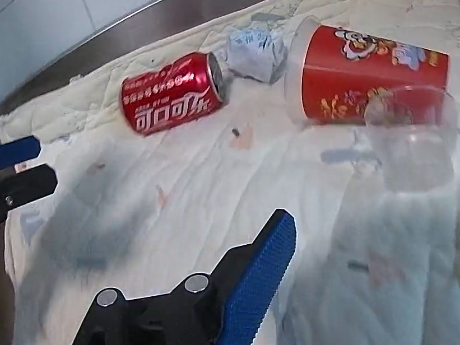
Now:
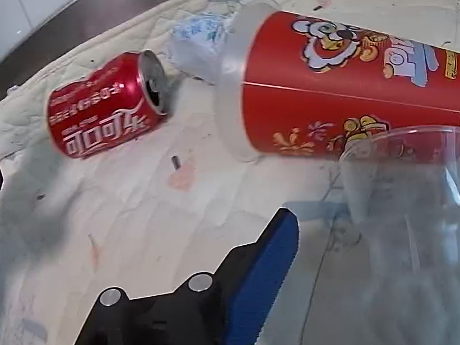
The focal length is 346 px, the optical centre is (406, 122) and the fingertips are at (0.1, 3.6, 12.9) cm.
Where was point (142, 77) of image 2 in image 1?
[210, 70]
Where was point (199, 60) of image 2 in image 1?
[252, 61]
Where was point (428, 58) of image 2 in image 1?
[419, 54]
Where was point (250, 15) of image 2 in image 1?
[306, 26]
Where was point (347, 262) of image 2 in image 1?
[366, 184]
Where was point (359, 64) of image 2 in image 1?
[377, 56]
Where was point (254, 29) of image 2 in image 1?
[310, 34]
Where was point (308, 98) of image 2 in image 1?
[346, 76]
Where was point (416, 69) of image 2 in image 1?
[411, 60]
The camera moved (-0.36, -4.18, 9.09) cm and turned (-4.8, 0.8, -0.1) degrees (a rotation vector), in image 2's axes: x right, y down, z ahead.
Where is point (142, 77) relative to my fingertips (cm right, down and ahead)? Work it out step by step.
Match in image 1: (210, 70)
Lens distortion: too large to triangulate
Estimated depth ~ 19.4 cm
Right of the camera ~ -19.0 cm
Down from the camera ~ -3.2 cm
From the fingertips = (right, down, depth) - fingertips = (-19.0, -3.2, 19.4) - (0.1, 3.6, 12.9) = (-19.1, -6.8, 6.5) cm
Between the fingers? no
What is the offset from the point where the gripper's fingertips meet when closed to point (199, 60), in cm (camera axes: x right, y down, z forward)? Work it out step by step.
Match in image 1: (252, 61)
Lens distortion: too large to triangulate
Estimated depth ~ 23.0 cm
Right of the camera ~ -16.0 cm
Down from the camera ~ -4.8 cm
From the fingertips = (right, down, depth) - fingertips = (-16.0, -4.8, 23.0) - (0.1, 3.6, 12.9) = (-16.1, -8.4, 10.1) cm
Between the fingers? no
